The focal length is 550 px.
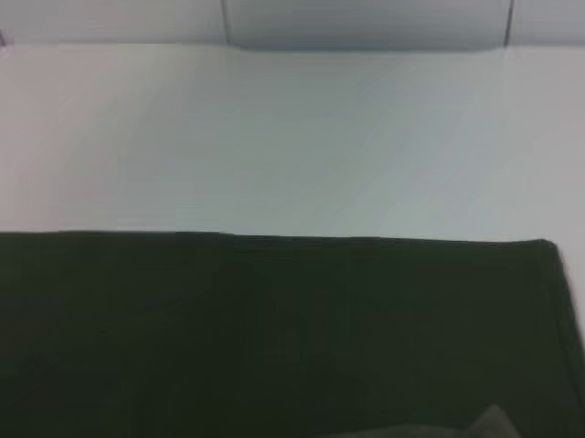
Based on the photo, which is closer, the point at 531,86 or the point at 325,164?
the point at 325,164

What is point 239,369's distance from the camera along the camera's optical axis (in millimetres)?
354

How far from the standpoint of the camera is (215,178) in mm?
543

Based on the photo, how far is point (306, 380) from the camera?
0.342 m

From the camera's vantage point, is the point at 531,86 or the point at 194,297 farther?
the point at 531,86

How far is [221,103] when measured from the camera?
2.237ft

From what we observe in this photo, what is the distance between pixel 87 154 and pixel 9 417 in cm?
32.8

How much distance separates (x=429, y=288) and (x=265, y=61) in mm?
497

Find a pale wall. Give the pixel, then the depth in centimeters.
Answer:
(366,23), 75.9 centimeters

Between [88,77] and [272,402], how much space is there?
0.610 metres

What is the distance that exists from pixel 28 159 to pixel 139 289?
277 millimetres

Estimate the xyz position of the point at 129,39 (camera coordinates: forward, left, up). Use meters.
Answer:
(0.855, 0.258, 0.278)

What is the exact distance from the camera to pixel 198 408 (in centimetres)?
33.4

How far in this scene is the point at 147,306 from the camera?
40.7cm

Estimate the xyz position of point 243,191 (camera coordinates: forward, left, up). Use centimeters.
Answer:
(52.1, 5.1, 2.8)

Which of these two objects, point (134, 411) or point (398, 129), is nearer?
point (134, 411)

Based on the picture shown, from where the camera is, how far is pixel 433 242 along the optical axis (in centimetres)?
43.9

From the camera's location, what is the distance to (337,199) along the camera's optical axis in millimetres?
498
